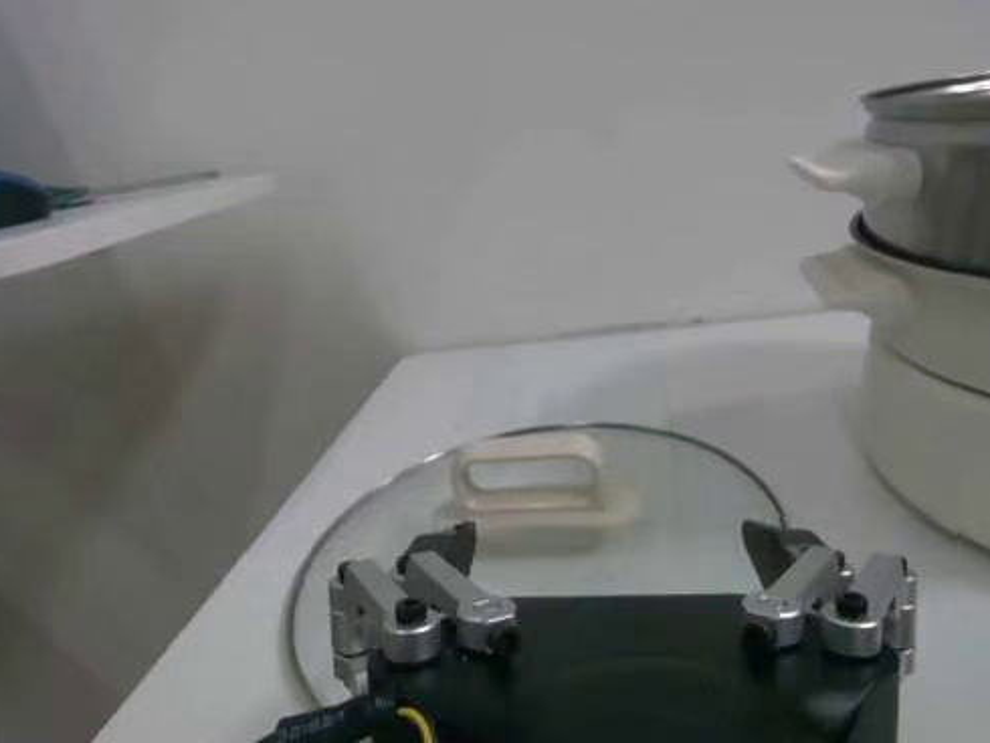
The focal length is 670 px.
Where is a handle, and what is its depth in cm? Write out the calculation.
Location: (855, 285)
Endpoints: (840, 308), (874, 263)
Size in pixels = sqrt((874 - 840)**2 + (308 - 263)**2) = 56 px
Real size ~ 2.9 cm
Depth = focal length * real size / size in pixels = 670 * 2.9 / 56 = 34.7 cm
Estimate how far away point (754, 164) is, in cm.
64.6
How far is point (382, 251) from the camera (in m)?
0.704
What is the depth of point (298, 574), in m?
0.395
